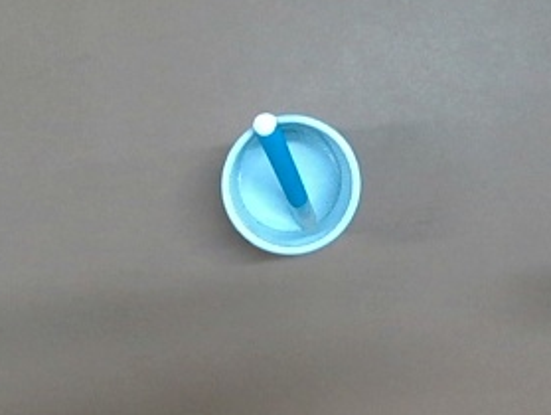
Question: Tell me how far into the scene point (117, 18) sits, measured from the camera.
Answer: Around 0.596 metres.

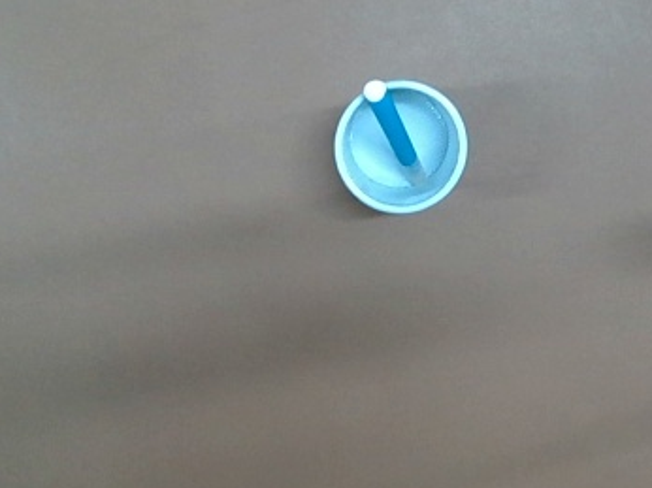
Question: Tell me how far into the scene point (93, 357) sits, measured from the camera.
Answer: Around 0.655 metres.

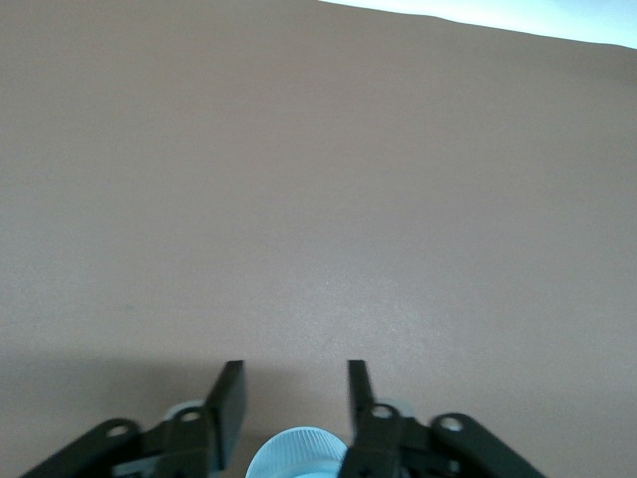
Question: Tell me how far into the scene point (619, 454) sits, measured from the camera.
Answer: Around 0.290 metres.

